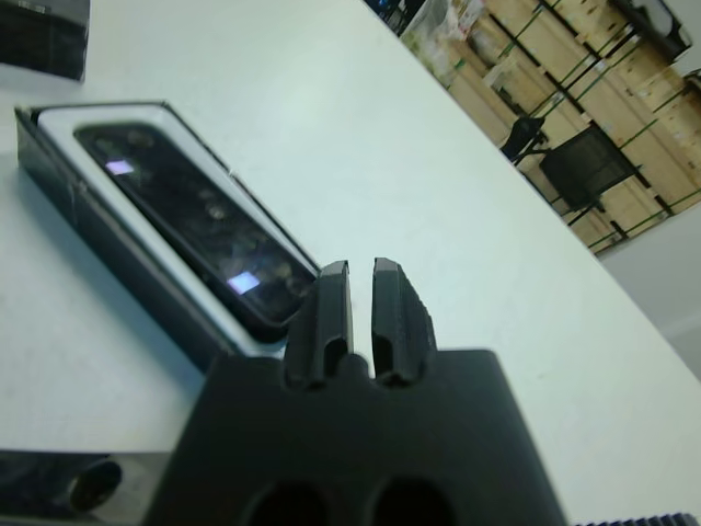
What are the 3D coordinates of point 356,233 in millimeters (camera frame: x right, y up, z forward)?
(-3, 27, 187)

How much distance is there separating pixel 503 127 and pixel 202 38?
2544mm

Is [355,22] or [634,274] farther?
[634,274]

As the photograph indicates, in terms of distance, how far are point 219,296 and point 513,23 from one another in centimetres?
321.8

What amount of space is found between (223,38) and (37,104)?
5.70 inches

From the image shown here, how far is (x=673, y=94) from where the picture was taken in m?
1.962

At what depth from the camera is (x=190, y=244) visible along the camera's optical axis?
95 millimetres

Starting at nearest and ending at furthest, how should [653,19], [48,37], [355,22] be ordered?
[48,37]
[355,22]
[653,19]

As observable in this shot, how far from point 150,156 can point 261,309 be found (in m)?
0.063

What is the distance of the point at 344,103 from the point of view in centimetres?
27.5

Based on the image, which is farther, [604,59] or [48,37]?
[604,59]

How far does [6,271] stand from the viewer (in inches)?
3.33

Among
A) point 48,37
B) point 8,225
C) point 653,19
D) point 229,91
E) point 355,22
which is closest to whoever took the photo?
point 8,225

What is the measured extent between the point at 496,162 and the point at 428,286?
37.2 cm

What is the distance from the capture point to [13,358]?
0.077 metres

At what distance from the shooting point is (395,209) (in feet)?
0.751

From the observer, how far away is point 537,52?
2345 millimetres

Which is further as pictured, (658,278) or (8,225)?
(658,278)

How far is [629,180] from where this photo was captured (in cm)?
216.1

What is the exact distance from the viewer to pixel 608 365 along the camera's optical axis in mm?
311

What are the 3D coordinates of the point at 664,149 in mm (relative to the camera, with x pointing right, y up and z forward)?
(1936, 844, 2031)

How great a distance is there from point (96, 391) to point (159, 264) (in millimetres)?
36

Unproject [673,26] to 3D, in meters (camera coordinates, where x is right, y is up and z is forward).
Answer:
(1.826, 1.494, 1.782)
